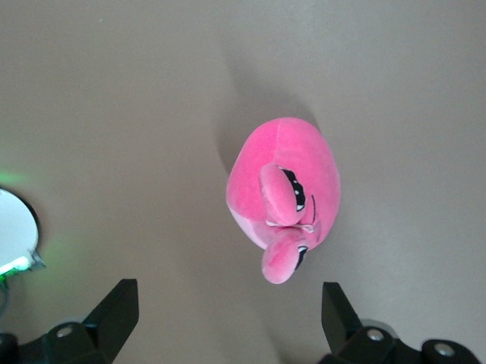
Q1. Give me the fingertip distance to the pink toy at x=282, y=187.
A1. Approximately 134 mm.

